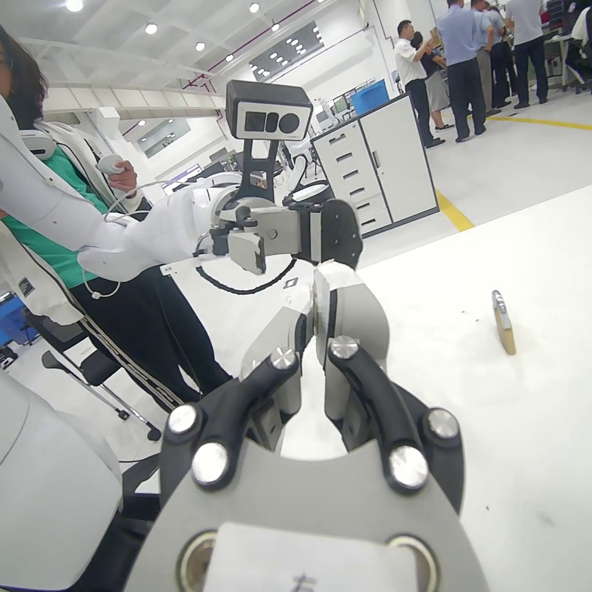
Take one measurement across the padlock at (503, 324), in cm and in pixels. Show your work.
Real span ≈ 6.8 cm
Endpoints: (497, 290), (510, 355)
Span in pixels = sqrt((510 - 497)^2 + (355 - 290)^2) = 66 px
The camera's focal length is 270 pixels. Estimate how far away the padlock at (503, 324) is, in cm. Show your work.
Distance = focal length * real span / span in pixels = 270 * 6.8 / 66 = 27.8 cm
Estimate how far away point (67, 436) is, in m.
0.324
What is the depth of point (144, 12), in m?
3.426
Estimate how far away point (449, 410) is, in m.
0.251
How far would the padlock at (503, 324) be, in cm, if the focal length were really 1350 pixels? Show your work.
Distance = focal length * real span / span in pixels = 1350 * 6.8 / 66 = 139.1 cm
